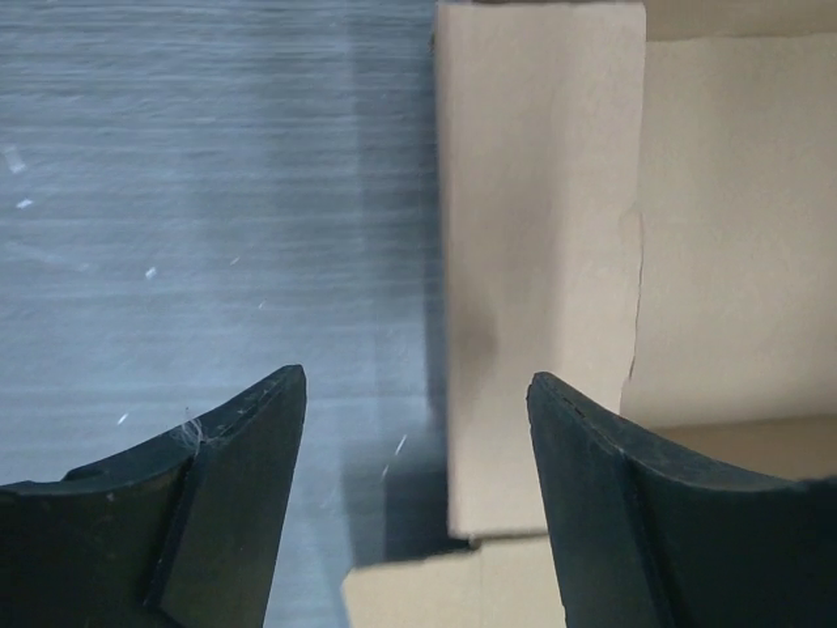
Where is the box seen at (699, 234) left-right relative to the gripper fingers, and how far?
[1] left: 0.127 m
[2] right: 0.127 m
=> 2
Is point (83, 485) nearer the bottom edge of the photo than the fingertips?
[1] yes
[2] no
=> 1
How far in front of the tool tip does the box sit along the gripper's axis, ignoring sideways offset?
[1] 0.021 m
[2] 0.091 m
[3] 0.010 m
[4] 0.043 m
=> 2
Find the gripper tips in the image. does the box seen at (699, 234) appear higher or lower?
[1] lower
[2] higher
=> 2
